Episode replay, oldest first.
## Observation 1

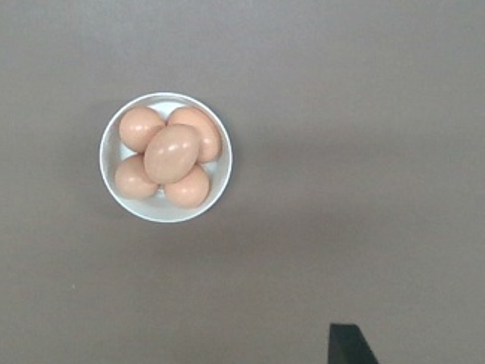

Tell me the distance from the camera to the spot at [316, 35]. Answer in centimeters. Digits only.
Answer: 54.3
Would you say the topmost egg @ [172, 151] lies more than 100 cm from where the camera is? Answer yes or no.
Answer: No
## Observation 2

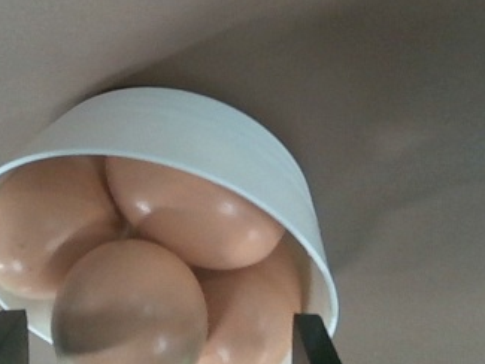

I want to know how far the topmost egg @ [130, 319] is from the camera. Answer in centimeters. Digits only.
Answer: 14.7
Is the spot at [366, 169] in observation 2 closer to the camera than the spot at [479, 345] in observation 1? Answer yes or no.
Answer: Yes
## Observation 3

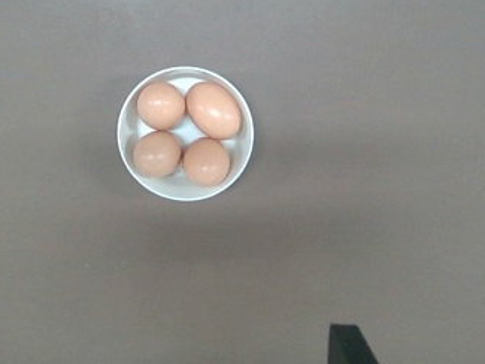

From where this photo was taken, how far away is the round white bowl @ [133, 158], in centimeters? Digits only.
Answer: 50.6
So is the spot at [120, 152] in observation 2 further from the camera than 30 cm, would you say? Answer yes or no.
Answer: No
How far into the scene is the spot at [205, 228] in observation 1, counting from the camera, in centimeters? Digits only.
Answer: 58.5
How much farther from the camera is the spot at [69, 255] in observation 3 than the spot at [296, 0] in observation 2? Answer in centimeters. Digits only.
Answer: 41.9
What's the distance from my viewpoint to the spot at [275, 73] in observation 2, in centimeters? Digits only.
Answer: 17.3
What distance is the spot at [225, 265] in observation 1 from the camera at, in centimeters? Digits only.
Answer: 59.5
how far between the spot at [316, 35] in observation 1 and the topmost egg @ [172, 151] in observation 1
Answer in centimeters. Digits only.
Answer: 17.8
